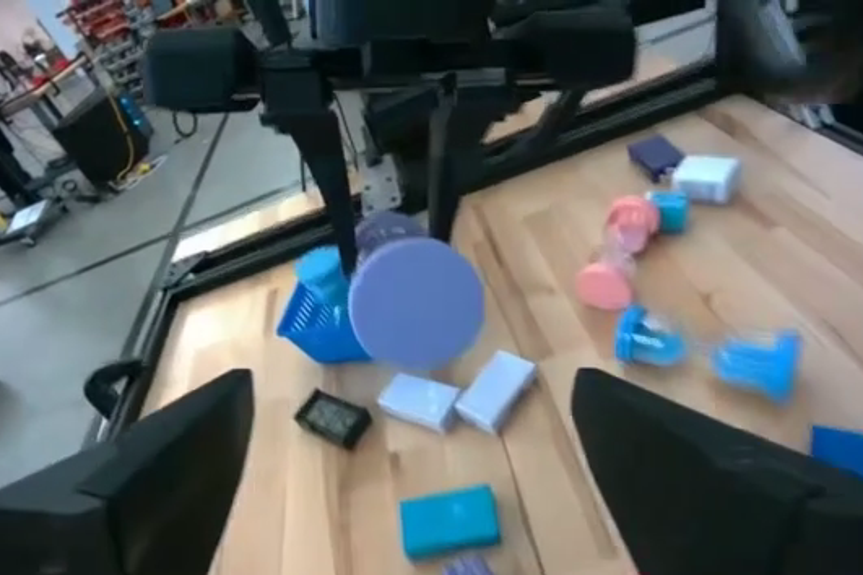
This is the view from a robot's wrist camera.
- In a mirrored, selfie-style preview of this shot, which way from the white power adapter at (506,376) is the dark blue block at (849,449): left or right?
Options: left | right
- left
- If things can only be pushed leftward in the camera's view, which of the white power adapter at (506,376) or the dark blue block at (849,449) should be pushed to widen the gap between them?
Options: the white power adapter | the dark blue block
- the white power adapter
